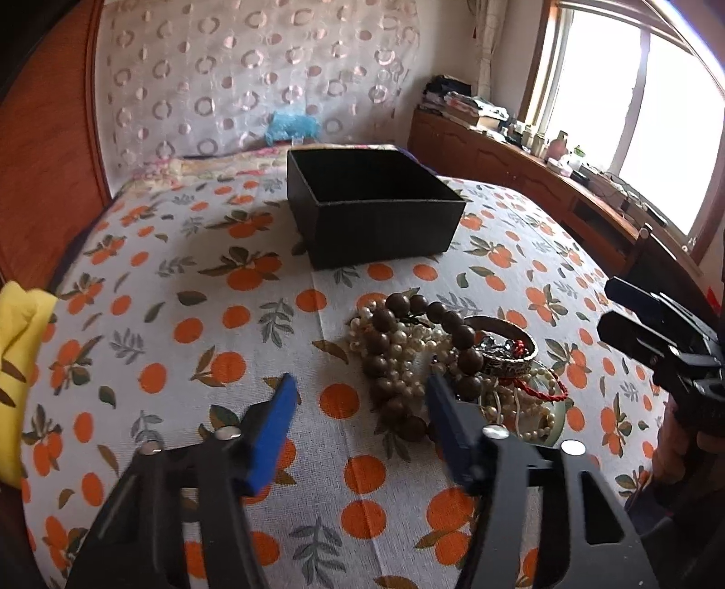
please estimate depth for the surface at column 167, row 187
approx. 85.8 centimetres
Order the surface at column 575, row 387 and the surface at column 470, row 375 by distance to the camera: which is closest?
the surface at column 470, row 375
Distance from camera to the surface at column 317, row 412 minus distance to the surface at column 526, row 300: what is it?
approx. -8.8 centimetres
